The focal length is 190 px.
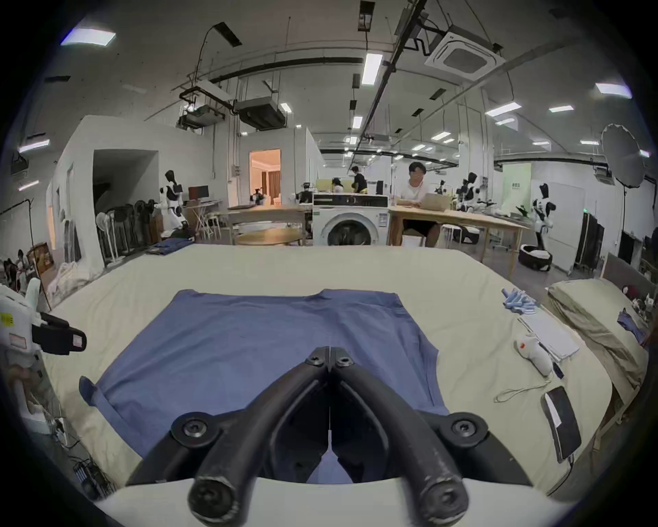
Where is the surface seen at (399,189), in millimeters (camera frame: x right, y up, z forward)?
(818, 860, 2077)

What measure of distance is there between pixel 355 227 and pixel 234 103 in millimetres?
5846

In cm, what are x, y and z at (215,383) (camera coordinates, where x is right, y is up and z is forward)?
(-18.9, -19.9, 24.8)

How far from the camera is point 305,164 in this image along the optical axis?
5.781 metres

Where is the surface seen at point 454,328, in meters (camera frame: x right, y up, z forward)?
(0.297, -0.154, 0.383)

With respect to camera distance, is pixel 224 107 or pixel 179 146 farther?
pixel 224 107

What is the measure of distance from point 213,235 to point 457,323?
4.815 metres

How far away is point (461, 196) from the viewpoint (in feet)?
12.707

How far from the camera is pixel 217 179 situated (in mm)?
5153

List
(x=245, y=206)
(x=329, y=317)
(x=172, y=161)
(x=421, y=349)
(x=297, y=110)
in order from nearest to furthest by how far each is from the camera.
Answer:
(x=421, y=349) < (x=329, y=317) < (x=245, y=206) < (x=172, y=161) < (x=297, y=110)

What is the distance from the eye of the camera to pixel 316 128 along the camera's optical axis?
7396 mm

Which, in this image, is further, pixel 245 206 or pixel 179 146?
pixel 179 146

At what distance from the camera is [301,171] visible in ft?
19.185

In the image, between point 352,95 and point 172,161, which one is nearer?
point 172,161

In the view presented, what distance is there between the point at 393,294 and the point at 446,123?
846.6 centimetres

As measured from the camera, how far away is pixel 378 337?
353mm

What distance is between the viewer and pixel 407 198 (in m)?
2.044

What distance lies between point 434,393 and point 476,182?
4.702 metres

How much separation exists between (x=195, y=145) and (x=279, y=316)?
21.605ft

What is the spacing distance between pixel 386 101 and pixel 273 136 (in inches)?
204.14

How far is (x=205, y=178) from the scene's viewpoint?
16.234 ft

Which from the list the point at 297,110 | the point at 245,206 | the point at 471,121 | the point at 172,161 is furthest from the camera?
the point at 297,110

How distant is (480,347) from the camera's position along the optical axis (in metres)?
0.312
